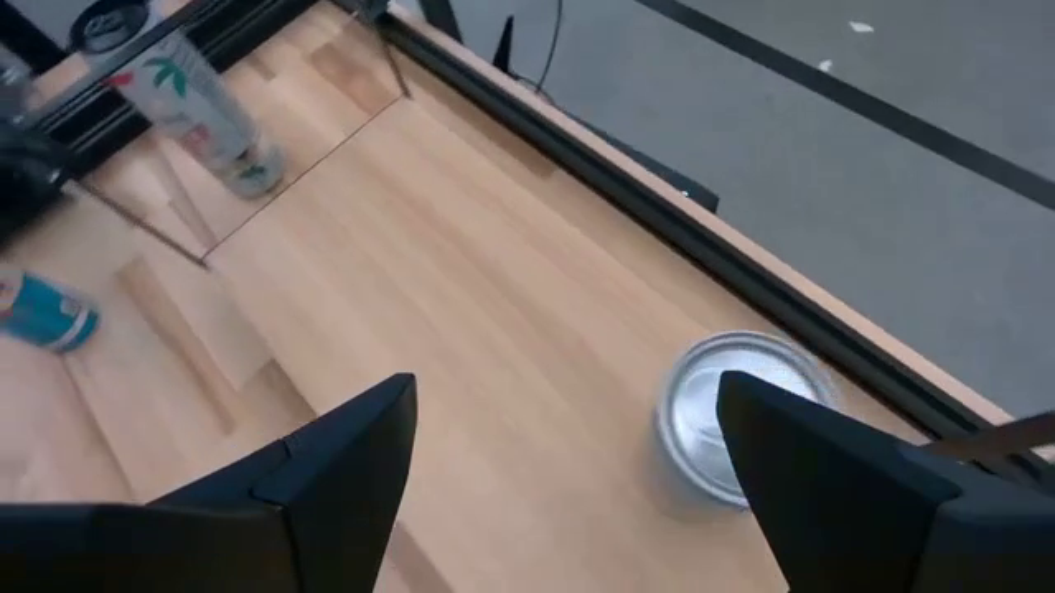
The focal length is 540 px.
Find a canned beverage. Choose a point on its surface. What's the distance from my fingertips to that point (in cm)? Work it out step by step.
Where the fingertips would meet: at (577, 390), depth ≈ 10.9 cm
Canned beverage: at (50, 315), depth ≈ 40.0 cm
Forward = object depth − fingertip depth = 40.0 − 10.9 = 29.1 cm
Right of the fingertips ≈ -37.0 cm
Down from the fingertips ≈ -0.7 cm
Straight-line distance = √(forward² + right² + down²) = √(29.1² + (-37.0)² + (-0.7)²) = 47.1 cm
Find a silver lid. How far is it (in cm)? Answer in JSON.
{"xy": [752, 353], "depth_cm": 16.7}
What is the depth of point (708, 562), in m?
0.257
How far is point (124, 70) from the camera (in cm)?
33.6
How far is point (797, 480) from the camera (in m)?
0.081
